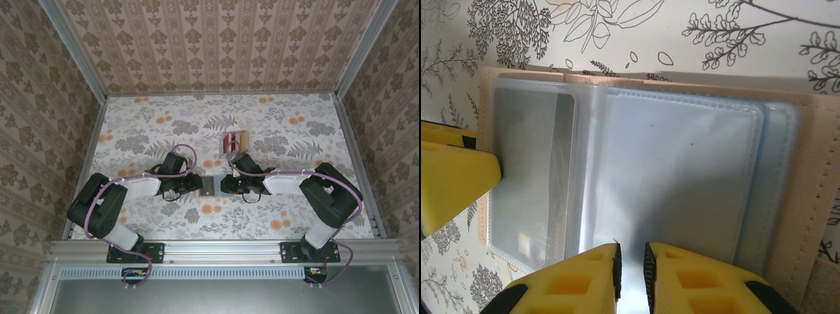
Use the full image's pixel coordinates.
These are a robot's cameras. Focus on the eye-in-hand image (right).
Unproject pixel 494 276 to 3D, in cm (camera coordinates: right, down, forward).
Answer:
(-9.7, 8.5, 17.8)

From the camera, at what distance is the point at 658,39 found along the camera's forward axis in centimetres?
8.8

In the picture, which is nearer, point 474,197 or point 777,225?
point 777,225

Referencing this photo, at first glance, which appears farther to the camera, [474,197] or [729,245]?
[474,197]

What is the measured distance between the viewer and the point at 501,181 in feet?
0.451

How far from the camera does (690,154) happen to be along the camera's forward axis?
3.08 inches

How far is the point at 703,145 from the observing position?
0.075m

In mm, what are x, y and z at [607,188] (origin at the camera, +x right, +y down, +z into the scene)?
(-10, 12, 100)

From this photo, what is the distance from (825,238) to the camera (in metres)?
0.067

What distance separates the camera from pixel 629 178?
0.093 meters

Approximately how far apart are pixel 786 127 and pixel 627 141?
0.161 feet

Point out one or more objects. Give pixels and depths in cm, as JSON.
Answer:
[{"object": "pale card", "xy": [529, 203], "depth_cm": 12.6}]

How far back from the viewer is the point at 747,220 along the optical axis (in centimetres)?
7.3

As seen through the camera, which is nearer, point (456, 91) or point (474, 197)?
point (474, 197)

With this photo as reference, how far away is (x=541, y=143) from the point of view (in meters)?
0.116

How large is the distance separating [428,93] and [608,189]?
202 mm

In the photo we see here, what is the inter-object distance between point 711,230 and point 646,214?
0.023 meters

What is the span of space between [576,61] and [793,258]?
0.349 feet
